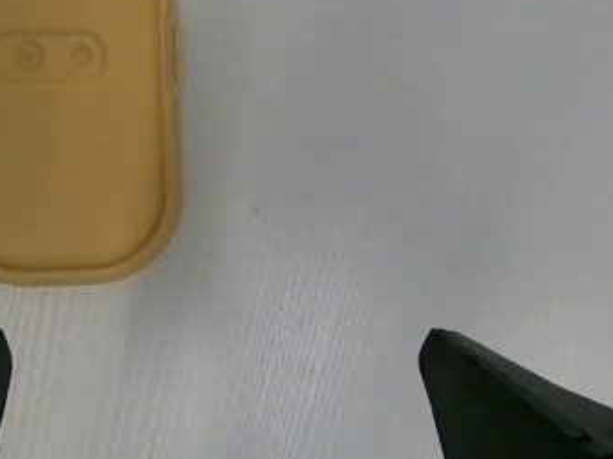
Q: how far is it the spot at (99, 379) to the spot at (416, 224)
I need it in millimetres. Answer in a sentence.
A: The Euclidean distance from the spot at (99, 379) to the spot at (416, 224) measures 153 mm.
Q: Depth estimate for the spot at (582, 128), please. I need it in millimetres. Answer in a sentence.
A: The image puts the spot at (582, 128) at a depth of 334 mm.
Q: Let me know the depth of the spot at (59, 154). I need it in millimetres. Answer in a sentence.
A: The z-distance from the camera to the spot at (59, 154) is 285 mm.
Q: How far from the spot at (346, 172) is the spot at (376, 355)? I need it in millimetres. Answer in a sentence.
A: The Euclidean distance from the spot at (376, 355) to the spot at (346, 172) measures 81 mm.
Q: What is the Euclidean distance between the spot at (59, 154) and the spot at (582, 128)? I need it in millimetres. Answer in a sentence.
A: The spot at (582, 128) lies at a distance from the spot at (59, 154) of about 229 mm.
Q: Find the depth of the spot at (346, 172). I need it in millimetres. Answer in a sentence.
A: The distance between the lens and the spot at (346, 172) is 314 mm.
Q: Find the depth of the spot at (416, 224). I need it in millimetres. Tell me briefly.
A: The depth of the spot at (416, 224) is 320 mm.
